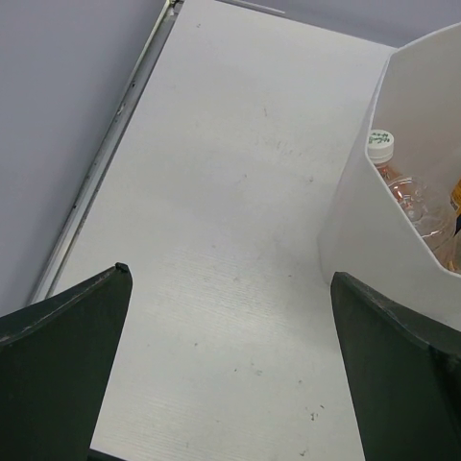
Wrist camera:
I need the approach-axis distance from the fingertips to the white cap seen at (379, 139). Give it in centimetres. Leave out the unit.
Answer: 18.2
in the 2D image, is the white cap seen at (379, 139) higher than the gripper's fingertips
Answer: yes
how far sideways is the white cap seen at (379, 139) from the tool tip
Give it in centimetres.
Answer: right by 11.8
